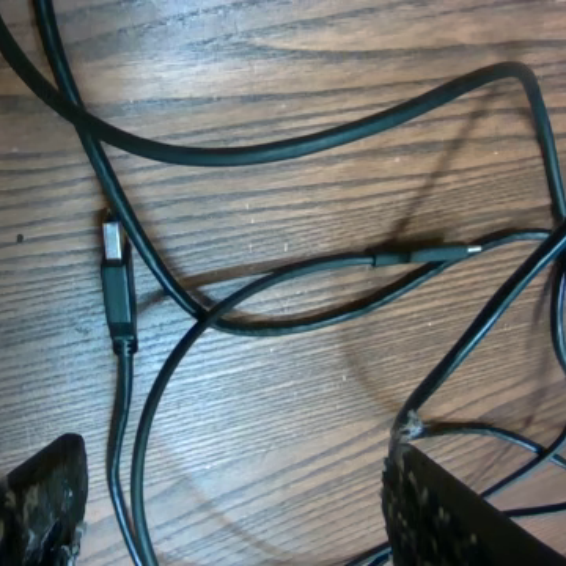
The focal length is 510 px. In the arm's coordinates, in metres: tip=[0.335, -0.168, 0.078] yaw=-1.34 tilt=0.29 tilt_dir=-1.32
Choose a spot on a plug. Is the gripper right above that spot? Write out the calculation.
Plug: pixel (113, 283)
Where the gripper would land: (169, 280)
Offset right in the image ≈ -0.017 m
Offset up in the image ≈ 0.001 m
Image right, in the arm's axes = (cos(yaw), sin(yaw)) = (cos(-1.34), sin(-1.34)) = (0.229, -0.973)
Image up, in the arm's axes = (-sin(yaw), cos(yaw)) = (0.973, 0.229)
Move = offset right · image right + offset up · image up = -0.017 · (0.229, -0.973) + 0.001 · (0.973, 0.229) = (-0.003, 0.017) m
Target = tip + move = (0.335, -0.168) + (-0.003, 0.017) = (0.332, -0.151) m
Distance to move = √((-0.003)² + 0.017²) = 0.017 m
Lined up (within 0.02 m)? 0.017 < 0.02, so yes
